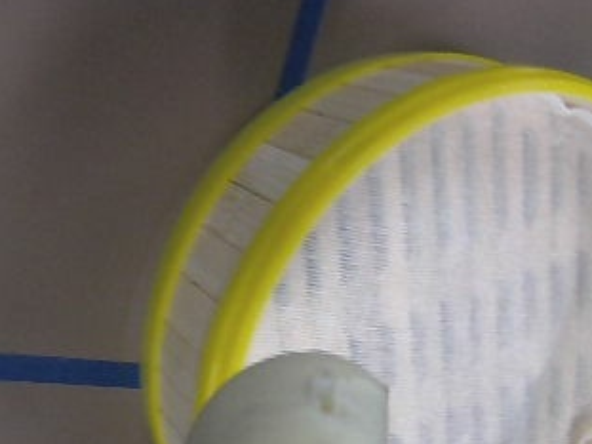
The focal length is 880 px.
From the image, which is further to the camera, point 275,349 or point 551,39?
point 551,39

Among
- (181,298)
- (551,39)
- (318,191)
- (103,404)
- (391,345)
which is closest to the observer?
(318,191)

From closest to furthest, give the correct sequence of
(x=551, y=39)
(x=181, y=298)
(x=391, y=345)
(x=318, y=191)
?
1. (x=318, y=191)
2. (x=181, y=298)
3. (x=391, y=345)
4. (x=551, y=39)

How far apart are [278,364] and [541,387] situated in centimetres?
25.2

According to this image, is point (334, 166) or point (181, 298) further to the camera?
point (181, 298)

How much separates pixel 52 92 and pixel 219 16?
6.3 cm

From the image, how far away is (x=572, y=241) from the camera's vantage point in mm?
366

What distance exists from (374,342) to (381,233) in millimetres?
44

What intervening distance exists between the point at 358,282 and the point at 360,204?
0.101 ft

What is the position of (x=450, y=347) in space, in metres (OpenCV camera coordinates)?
(0.061, 0.050, 0.357)

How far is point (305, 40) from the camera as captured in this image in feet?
1.045

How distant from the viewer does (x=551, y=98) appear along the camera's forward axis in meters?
0.310

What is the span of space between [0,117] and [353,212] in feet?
0.403

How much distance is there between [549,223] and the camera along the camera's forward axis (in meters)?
0.357

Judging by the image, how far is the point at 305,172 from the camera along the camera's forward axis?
268 millimetres

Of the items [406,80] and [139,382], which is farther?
[139,382]

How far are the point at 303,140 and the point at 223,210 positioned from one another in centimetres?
3.5

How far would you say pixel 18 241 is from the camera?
28.6 centimetres

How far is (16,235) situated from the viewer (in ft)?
0.935

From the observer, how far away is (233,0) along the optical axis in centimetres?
30.2

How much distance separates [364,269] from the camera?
32.3 centimetres

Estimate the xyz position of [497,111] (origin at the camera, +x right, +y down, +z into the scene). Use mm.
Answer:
(71, -39, 322)

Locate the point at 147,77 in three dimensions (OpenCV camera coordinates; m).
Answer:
(-0.050, -0.048, 0.294)
